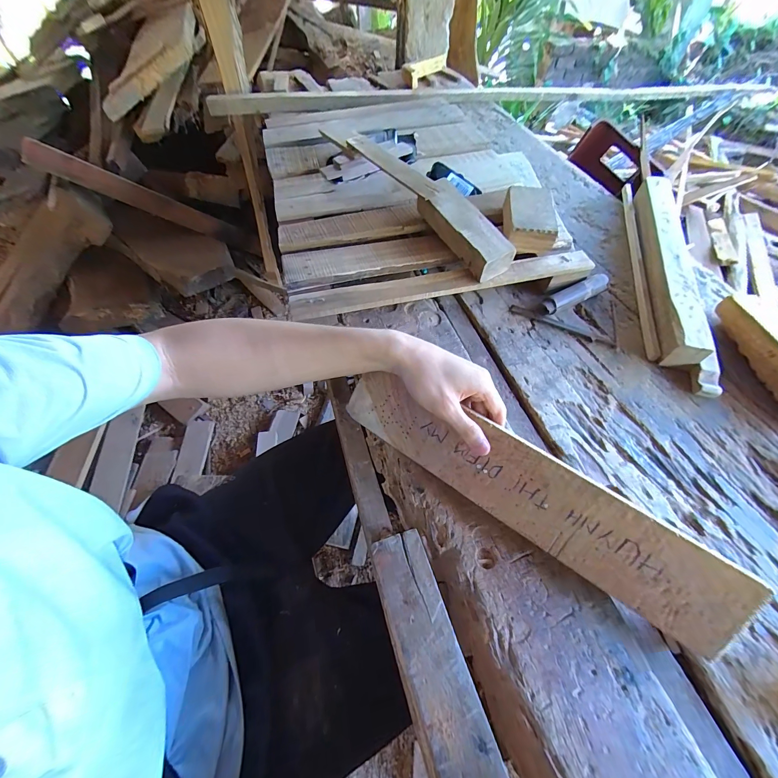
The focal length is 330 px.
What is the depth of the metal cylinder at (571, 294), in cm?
52.6
